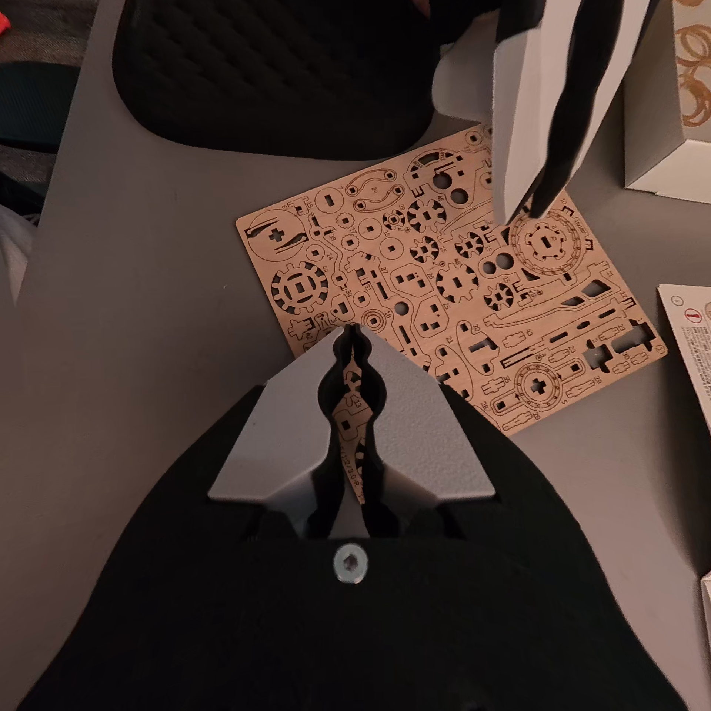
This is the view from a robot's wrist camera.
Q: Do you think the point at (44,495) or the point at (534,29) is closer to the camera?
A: The point at (534,29).
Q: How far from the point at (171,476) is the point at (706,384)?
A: Approximately 23.1 cm.
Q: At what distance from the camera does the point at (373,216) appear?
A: Approximately 16.9 cm.
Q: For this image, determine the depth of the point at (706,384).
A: Approximately 14.8 cm.
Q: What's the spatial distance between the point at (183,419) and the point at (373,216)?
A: Approximately 14.7 cm.
